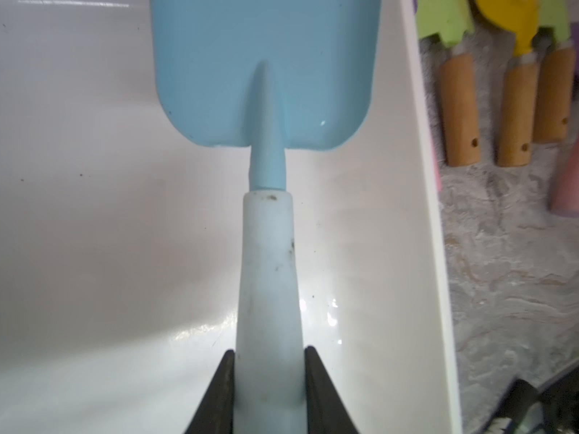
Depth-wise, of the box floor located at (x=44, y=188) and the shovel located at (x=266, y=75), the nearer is the shovel.
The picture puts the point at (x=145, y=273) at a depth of 0.13 metres.
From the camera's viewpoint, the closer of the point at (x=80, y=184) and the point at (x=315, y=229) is the point at (x=80, y=184).
